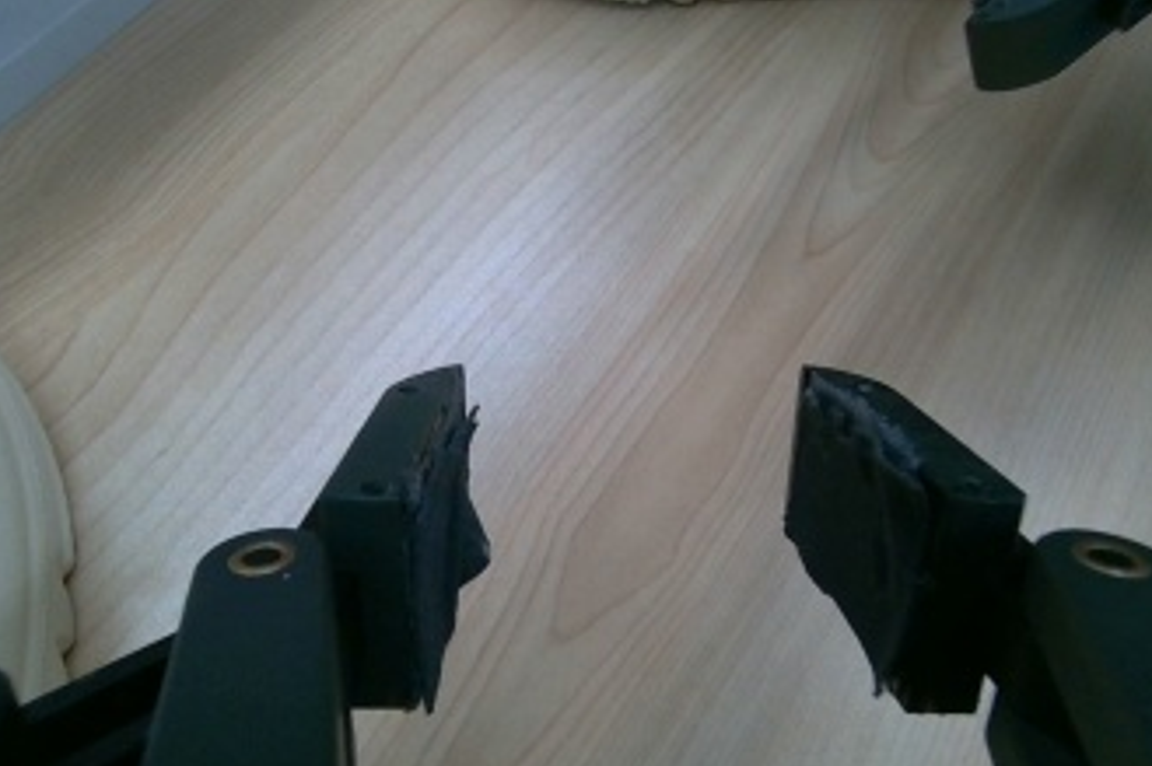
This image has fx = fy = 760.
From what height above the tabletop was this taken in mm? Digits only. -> 169
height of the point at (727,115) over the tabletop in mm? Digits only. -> 0
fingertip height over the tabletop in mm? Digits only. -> 65
